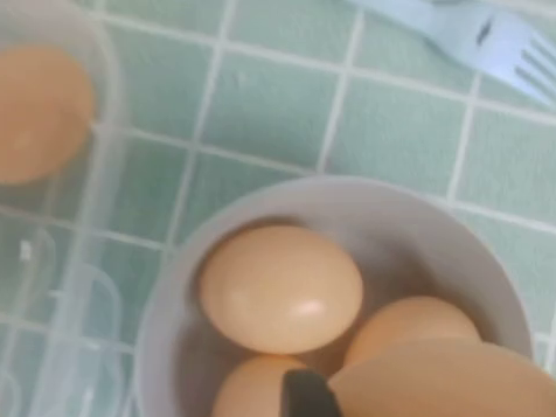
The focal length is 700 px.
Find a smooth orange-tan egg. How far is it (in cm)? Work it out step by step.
Pixel: (21, 111)
Edges: (20, 46), (20, 182)
Size in the image = 182 - 46 = 136 px
True size: about 4.7 cm
Depth = focal length * true size / size in the image = 700 * 4.7 / 136 = 24.2 cm
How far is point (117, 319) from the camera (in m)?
0.267
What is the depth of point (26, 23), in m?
0.271
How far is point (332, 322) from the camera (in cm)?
22.2
